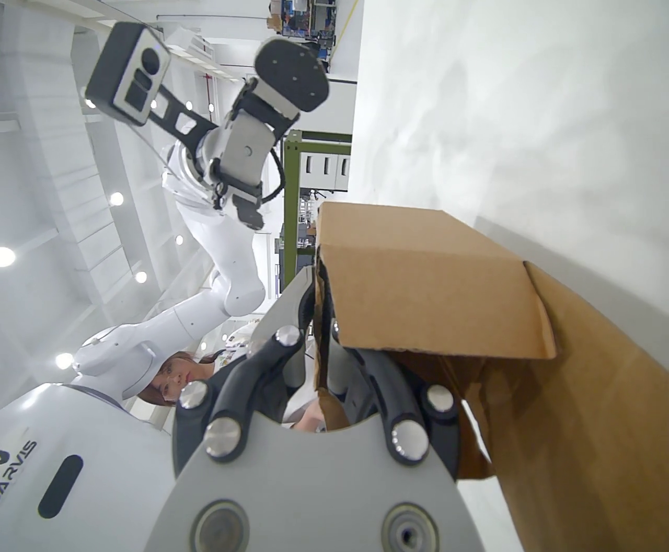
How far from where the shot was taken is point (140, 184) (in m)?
4.417

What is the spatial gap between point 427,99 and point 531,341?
8.90 inches

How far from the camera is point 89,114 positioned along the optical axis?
3.375 m

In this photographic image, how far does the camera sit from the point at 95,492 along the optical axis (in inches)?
10.05

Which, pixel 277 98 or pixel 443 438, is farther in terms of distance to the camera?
pixel 277 98

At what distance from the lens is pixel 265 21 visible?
3.660m

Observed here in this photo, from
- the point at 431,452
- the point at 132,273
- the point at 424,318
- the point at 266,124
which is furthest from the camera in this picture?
the point at 132,273

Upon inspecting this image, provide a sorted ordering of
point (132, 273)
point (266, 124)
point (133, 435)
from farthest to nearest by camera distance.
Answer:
point (132, 273), point (133, 435), point (266, 124)

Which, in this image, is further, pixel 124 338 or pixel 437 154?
pixel 124 338

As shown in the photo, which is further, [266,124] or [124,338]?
[124,338]

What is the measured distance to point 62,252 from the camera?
11.264 feet

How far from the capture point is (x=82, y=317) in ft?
11.869

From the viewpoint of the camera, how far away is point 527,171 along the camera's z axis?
0.121 meters

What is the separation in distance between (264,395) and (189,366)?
0.930m

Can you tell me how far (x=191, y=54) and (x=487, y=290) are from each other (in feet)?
19.031

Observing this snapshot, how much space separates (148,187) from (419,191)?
18.808ft

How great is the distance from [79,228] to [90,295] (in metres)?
1.123

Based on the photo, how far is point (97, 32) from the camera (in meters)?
3.135

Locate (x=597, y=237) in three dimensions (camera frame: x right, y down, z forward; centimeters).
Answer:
(10.4, -0.8, 8.8)

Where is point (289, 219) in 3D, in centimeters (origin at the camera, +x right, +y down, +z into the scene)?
(-14.7, -14.6, 91.0)

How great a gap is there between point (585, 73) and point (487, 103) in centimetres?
6.2

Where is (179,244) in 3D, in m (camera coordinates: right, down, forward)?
(-3.428, -0.345, 5.601)

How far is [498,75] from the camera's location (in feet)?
0.448
